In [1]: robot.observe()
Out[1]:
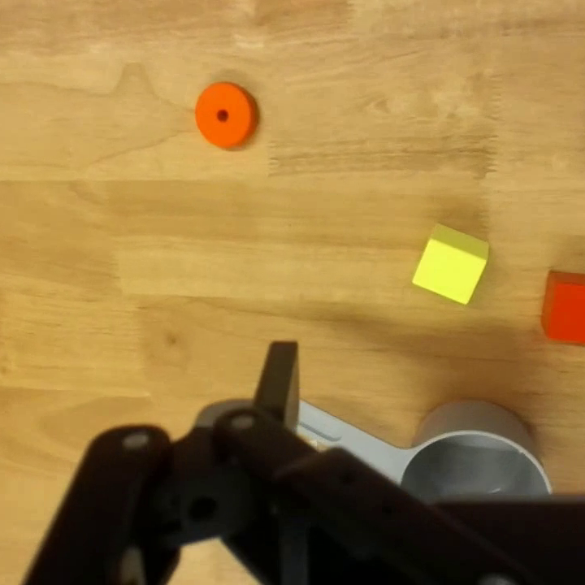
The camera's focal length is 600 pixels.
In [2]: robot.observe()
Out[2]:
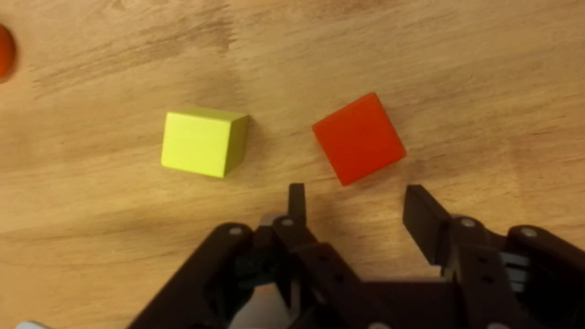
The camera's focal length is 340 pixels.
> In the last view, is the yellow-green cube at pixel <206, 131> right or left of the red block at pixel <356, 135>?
left
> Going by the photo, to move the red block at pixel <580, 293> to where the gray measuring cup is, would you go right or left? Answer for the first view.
left
